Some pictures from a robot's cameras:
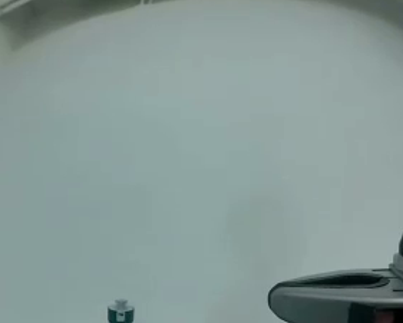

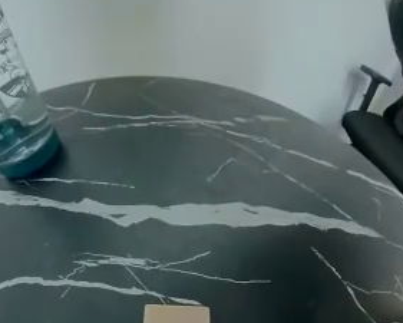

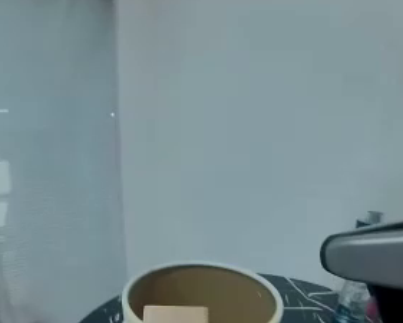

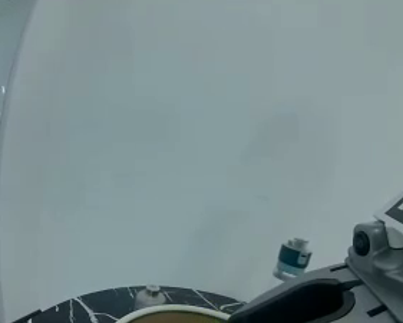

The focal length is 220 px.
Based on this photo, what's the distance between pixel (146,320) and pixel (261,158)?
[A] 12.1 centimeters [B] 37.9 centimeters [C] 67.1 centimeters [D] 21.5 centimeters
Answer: [C] 67.1 centimeters
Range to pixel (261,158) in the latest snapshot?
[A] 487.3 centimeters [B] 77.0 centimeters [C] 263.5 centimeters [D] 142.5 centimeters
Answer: [B] 77.0 centimeters
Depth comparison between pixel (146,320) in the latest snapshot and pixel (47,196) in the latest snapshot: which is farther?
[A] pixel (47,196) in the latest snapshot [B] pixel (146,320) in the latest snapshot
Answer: [A] pixel (47,196) in the latest snapshot
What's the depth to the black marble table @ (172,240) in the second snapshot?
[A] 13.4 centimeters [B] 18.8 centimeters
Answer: [A] 13.4 centimeters
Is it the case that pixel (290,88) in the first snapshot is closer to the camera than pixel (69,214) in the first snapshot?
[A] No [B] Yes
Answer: [A] No
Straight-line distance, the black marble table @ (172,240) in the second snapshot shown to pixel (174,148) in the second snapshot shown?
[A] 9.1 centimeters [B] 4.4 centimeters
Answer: [A] 9.1 centimeters
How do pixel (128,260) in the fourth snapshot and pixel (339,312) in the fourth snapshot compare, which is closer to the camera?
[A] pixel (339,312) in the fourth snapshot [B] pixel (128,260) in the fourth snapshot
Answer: [A] pixel (339,312) in the fourth snapshot
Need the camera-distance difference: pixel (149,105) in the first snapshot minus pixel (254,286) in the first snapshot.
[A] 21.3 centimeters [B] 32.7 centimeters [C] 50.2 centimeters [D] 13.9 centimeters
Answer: [B] 32.7 centimeters
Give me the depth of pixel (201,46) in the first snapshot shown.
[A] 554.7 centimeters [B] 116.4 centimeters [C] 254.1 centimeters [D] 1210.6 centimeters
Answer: [B] 116.4 centimeters
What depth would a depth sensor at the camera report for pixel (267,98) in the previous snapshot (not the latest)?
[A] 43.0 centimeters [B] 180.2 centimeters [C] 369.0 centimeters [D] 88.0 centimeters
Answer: [D] 88.0 centimeters
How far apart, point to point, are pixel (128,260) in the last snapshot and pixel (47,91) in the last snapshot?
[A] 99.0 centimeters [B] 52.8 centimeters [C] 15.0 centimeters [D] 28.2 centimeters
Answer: [A] 99.0 centimeters
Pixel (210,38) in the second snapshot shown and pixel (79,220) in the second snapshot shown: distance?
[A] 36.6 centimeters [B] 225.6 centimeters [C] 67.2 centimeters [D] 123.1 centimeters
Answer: [A] 36.6 centimeters
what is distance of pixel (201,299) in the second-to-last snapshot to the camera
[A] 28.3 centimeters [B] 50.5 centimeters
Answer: [A] 28.3 centimeters
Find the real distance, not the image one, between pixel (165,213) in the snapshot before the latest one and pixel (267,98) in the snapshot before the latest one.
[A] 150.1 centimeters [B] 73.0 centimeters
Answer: [B] 73.0 centimeters
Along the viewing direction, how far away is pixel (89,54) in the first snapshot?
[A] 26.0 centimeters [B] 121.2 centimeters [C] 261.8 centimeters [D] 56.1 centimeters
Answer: [B] 121.2 centimeters
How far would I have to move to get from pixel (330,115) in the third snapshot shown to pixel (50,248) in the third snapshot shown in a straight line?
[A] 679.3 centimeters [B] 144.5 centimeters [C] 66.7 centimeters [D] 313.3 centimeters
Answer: [B] 144.5 centimeters
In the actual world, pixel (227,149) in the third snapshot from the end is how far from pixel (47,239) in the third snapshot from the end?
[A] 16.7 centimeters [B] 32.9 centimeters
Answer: [A] 16.7 centimeters
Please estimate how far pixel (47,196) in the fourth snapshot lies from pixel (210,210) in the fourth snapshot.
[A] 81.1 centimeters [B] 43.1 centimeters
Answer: [A] 81.1 centimeters
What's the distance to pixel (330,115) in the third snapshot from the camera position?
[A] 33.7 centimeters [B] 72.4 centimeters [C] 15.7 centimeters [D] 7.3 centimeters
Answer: [B] 72.4 centimeters
